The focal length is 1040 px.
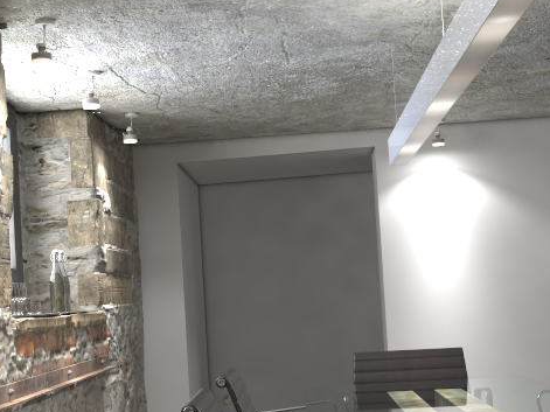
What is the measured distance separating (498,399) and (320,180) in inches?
185

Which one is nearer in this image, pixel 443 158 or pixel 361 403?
pixel 361 403

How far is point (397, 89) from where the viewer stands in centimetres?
551

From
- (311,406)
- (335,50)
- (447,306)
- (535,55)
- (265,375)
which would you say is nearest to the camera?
(311,406)

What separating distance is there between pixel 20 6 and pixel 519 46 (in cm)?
226

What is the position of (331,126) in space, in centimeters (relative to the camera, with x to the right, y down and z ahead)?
(35, -50, 658)

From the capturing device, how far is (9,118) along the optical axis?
17.0 feet

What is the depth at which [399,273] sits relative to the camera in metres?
6.68

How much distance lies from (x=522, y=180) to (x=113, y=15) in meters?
3.69

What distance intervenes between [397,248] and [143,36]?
3.07 metres

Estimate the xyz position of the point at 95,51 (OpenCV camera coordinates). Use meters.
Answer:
(-0.74, -0.64, 4.28)

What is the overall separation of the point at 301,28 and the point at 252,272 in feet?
13.5

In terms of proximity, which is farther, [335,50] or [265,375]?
[265,375]

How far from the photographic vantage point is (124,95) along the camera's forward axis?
5.19 m

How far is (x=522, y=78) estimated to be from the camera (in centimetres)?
546

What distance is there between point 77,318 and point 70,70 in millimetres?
1113

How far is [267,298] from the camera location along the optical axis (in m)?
8.05

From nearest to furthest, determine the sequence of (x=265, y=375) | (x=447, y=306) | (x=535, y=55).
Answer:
(x=535, y=55) → (x=447, y=306) → (x=265, y=375)

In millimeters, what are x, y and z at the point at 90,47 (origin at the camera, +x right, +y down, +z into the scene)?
(-749, -643, 4194)

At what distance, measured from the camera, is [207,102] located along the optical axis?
5.51 metres

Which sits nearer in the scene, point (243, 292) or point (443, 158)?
point (443, 158)

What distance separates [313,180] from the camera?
8.13 meters

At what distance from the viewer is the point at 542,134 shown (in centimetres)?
674
